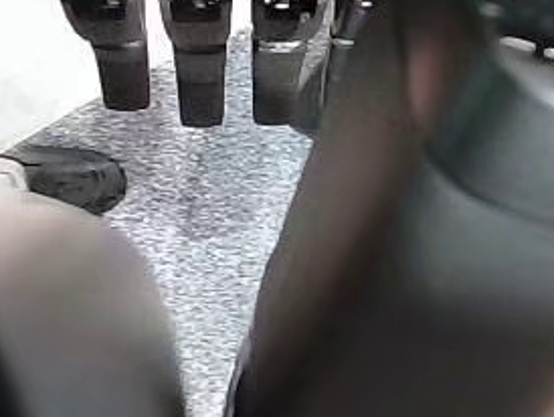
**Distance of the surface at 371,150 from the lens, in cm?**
5.9 centimetres

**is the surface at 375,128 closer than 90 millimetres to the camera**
yes

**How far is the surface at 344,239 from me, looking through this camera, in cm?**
6.4 centimetres

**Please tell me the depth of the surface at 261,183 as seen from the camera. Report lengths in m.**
0.617 metres

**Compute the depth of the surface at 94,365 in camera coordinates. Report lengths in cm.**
9.3 centimetres

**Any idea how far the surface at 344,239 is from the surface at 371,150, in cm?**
1.0 centimetres

